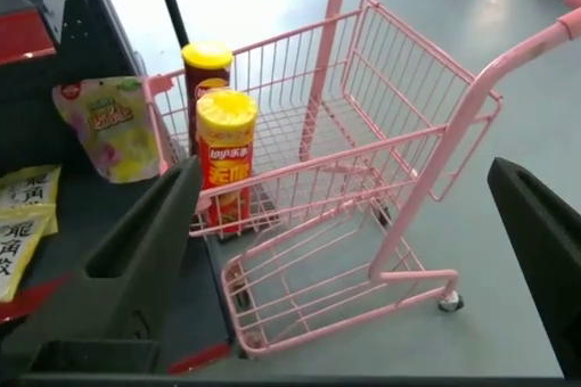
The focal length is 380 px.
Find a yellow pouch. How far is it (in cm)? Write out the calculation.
Pixel: (112, 125)
Edges: (96, 79), (118, 184)
Span in the image = √((118 - 96)² + (184 - 79)²) = 107 px
True span ≈ 20.1 cm
Distance from the camera = focal length × true span / span in the image = 380 × 20.1 / 107 = 71.4 cm
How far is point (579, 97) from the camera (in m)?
1.786
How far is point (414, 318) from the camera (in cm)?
111.8
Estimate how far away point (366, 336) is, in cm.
107.9
